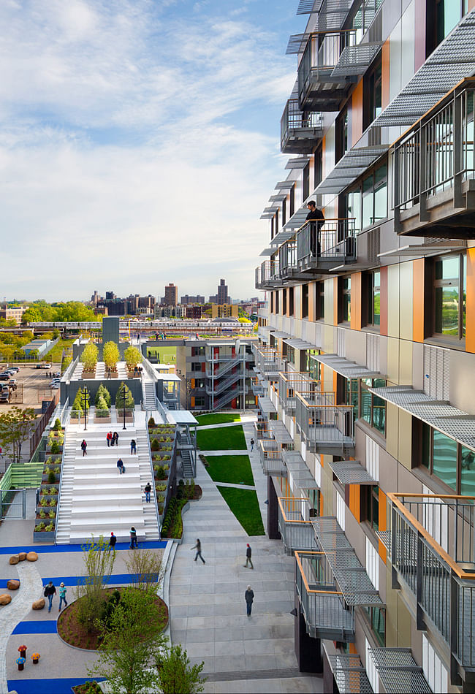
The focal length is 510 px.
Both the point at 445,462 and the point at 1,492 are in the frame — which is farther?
the point at 1,492

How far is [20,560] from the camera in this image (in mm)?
23516

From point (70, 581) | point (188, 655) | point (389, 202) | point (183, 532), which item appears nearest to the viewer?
point (389, 202)

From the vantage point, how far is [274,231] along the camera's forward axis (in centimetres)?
3259

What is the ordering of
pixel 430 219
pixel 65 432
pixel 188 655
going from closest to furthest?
pixel 430 219
pixel 188 655
pixel 65 432

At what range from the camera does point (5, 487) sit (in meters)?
30.1

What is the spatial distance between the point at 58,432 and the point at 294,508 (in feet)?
63.6

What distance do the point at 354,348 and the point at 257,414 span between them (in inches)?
1759

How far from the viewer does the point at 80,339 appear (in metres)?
66.2

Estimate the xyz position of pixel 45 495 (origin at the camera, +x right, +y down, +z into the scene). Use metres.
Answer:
(-10.83, 8.39, 28.66)

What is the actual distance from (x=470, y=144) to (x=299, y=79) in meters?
11.3

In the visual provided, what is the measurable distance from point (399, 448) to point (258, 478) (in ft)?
98.7

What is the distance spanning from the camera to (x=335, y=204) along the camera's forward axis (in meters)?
14.1

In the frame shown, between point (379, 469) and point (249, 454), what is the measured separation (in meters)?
34.8

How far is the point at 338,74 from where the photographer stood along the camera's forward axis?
11445mm

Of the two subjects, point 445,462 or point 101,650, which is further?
point 101,650

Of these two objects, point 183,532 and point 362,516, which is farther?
point 183,532

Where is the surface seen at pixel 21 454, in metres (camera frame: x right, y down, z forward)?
(-18.56, 9.20, 43.62)

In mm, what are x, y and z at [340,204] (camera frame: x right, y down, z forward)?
(2743, -3771, 13469)

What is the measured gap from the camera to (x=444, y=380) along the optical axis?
7230mm

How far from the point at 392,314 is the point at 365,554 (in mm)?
5029

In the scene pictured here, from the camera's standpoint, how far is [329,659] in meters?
12.2

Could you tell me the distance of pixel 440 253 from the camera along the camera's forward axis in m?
7.46
